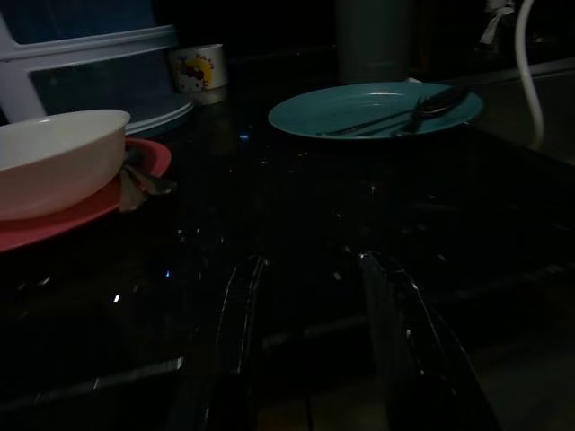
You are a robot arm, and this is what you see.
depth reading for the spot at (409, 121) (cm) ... 36.6
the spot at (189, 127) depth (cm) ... 47.0
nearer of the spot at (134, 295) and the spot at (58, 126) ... spot at (134, 295)
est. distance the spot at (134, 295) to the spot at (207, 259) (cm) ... 4.3
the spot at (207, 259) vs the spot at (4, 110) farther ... spot at (4, 110)
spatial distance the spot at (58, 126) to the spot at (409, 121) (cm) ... 33.6
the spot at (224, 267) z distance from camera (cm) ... 20.1
